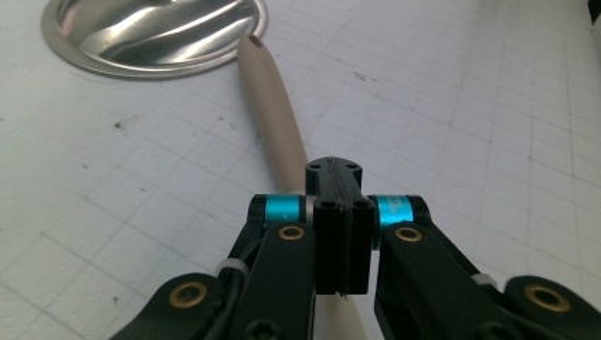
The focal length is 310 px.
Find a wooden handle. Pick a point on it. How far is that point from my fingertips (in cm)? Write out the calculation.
Where the fingertips would meet: pixel (326, 190), depth ~ 11.4 cm
Wooden handle: pixel (260, 74), depth ~ 17.3 cm
Ahead = object depth - fingertip depth = 17.3 - 11.4 = 5.9 cm
Right of the fingertips ~ -3.2 cm
Down from the fingertips ~ -6.1 cm
Straight-line distance = sqrt(ahead**2 + right**2 + down**2) = sqrt(5.9**2 + (-3.2)**2 + (-6.1)**2) = 9.1 cm
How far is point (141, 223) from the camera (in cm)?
13.3
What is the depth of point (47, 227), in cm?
12.7
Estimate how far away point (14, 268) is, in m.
0.117
